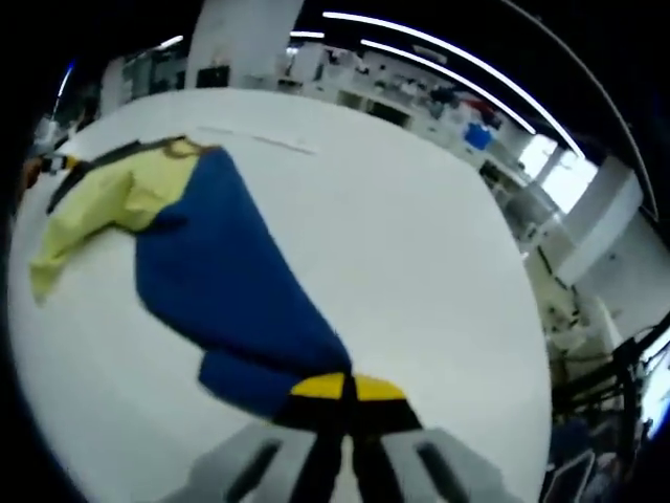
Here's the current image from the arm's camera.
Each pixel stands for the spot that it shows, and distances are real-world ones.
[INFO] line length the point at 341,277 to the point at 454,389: 13.9 cm.
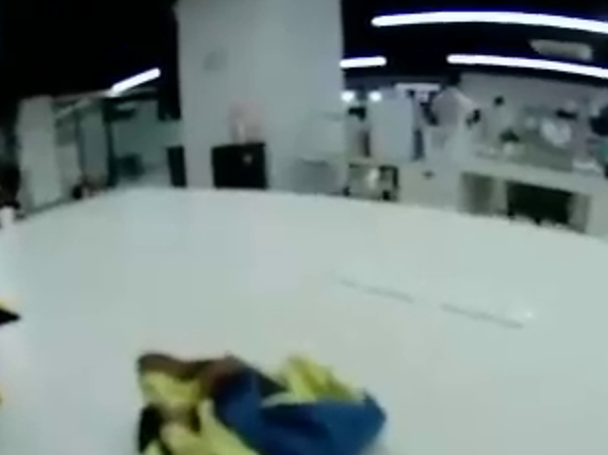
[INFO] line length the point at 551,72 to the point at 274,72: 483.7 cm.
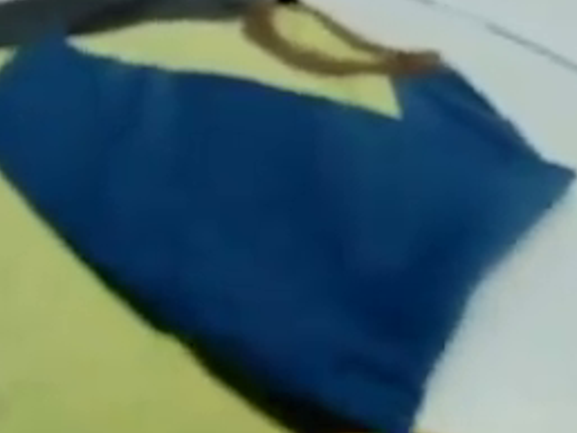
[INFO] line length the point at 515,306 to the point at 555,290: 2.0 cm.
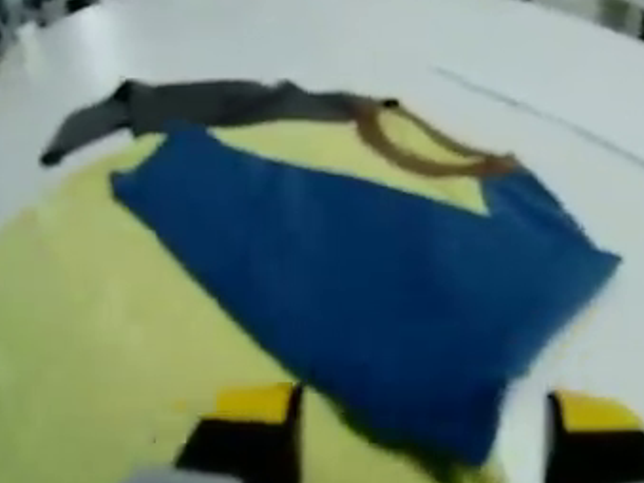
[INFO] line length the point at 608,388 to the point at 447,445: 8.4 cm.
